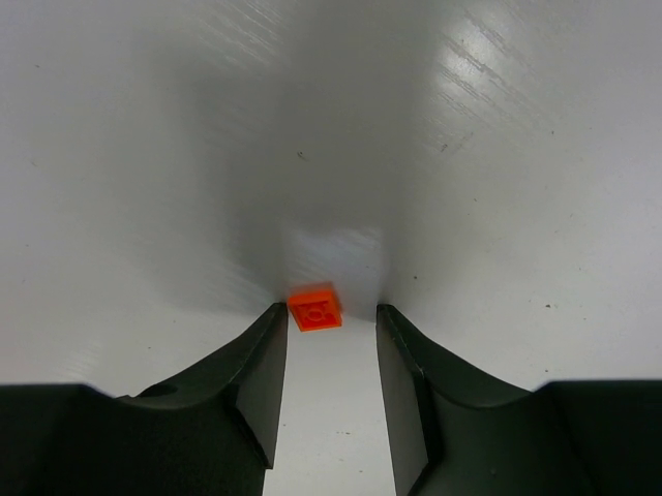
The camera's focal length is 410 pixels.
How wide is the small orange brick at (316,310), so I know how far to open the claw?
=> approximately 18 mm
